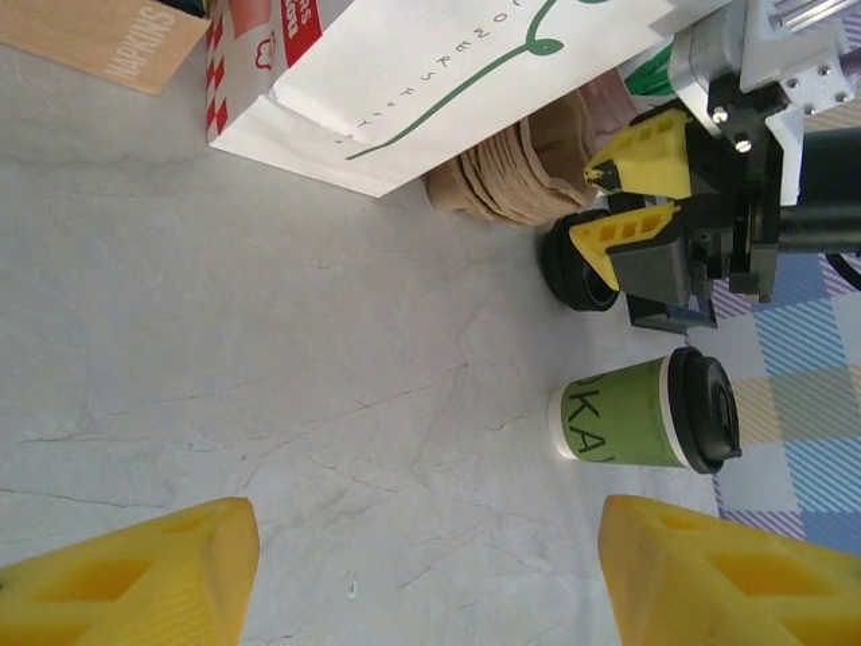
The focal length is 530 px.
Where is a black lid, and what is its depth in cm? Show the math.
Position in the image: (704, 409)
Endpoints: (694, 349), (714, 471)
Span in pixels = √((714 - 694)² + (471 - 349)²) = 124 px
Real span ≈ 8.4 cm
Depth = focal length × real span / span in pixels = 530 × 8.4 / 124 = 35.9 cm
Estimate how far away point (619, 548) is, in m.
0.09
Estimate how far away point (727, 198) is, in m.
0.23
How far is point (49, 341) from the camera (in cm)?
19.3
